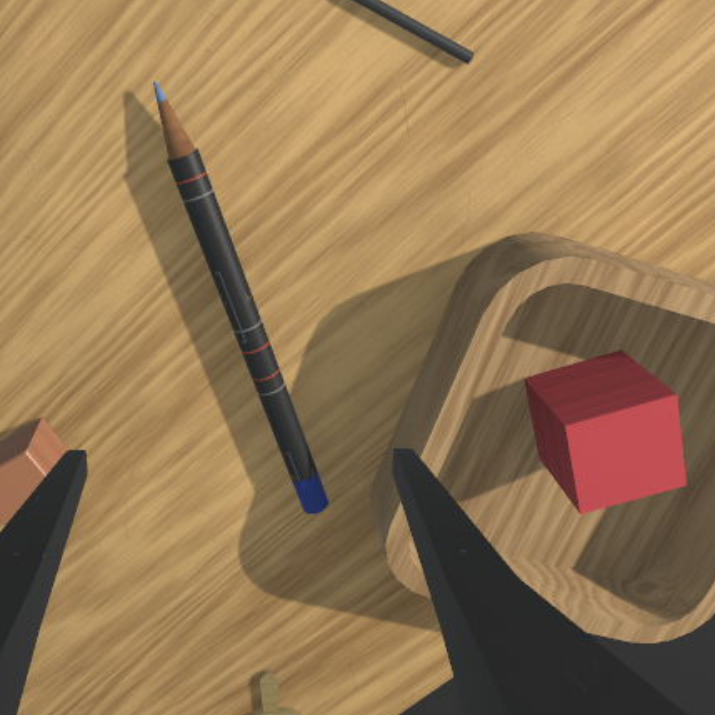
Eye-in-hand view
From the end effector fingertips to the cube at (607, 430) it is 0.12 meters.
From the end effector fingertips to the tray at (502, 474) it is 0.14 meters.
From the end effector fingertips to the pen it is 0.08 meters.
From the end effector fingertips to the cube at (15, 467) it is 0.10 meters.
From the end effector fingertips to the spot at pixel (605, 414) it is 0.12 meters.
